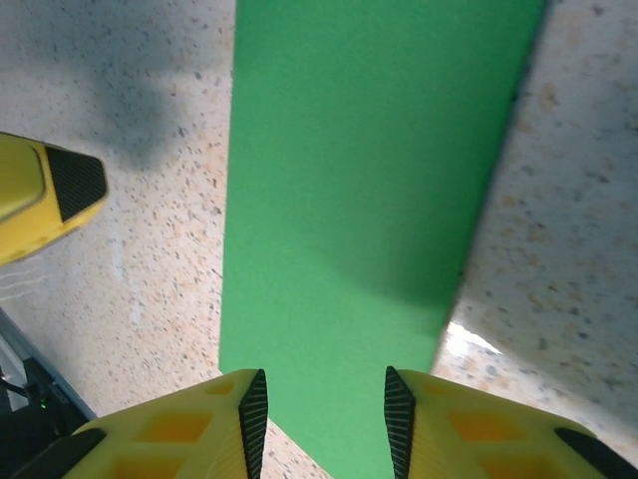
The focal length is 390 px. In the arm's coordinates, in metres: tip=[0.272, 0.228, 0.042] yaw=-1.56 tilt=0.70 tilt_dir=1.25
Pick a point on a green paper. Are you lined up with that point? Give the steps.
Green paper: pixel (371, 105)
Going straight down, the gripper lands at: (398, 333)
Gap right in the picture ≈ -0.010 m
Gap up in the picture ≈ 0.067 m
Picture right, in the arm's axes = (cos(yaw), sin(yaw)) = (cos(-1.56), sin(-1.56)) = (0.011, -1.000)
Picture up, in the arm's axes = (-sin(yaw), cos(yaw)) = (1.000, 0.011)
Move = gap right × picture right + gap up × picture up = -0.010 × (0.011, -1.000) + 0.067 × (1.000, 0.011) = (0.067, 0.011) m
Target = tip + move = (0.272, 0.228) + (0.067, 0.011) = (0.339, 0.239) m
Length of the move = √(0.067² + 0.011²) = 0.068 m
Lined up (within 0.02 m)? 0.068 ≥ 0.02, so no
